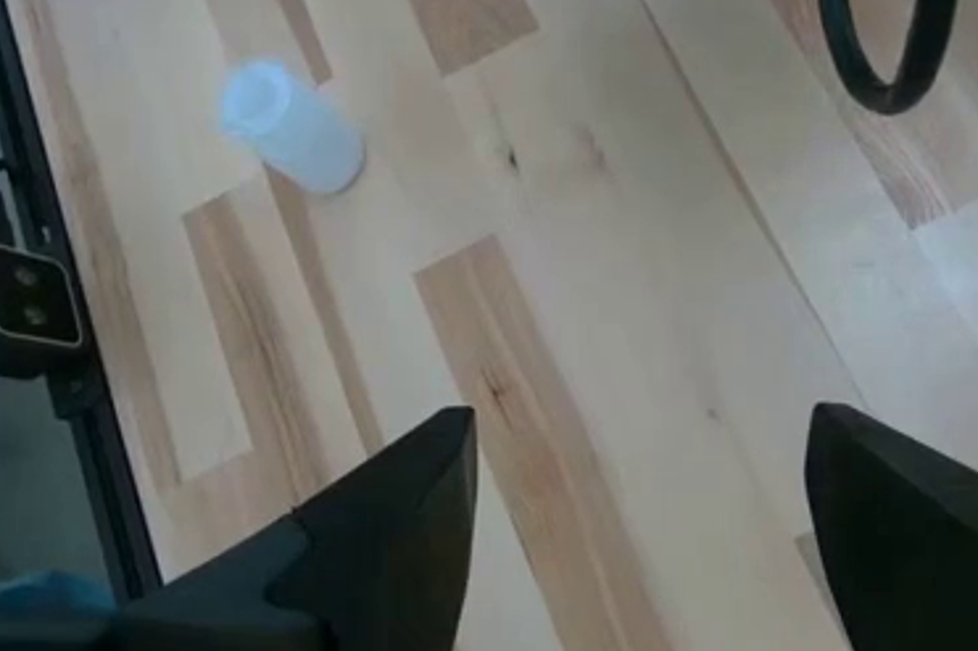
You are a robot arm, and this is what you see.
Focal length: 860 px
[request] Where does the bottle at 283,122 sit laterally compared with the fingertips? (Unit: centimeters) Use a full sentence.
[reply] Measured sideways from the fingers, the position of the bottle at 283,122 is 11.3 cm to the left.
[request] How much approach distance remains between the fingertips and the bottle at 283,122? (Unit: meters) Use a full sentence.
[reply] The forward distance from the fingertips along the gripper's pointing direction to the bottle at 283,122 is 0.215 m.
